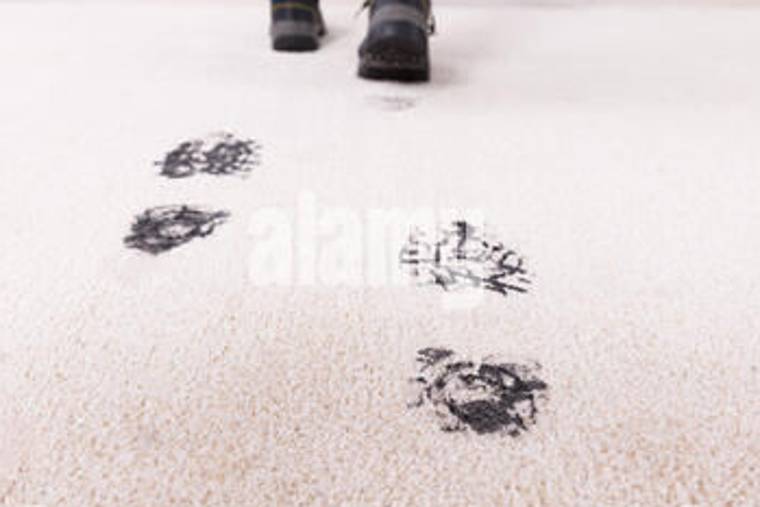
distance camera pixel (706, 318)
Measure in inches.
about 23.1 inches
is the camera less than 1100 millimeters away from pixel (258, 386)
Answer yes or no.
yes
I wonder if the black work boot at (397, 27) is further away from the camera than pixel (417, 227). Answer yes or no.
yes
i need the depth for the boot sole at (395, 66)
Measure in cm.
about 99.0 centimeters
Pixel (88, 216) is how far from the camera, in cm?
about 68.9 centimeters
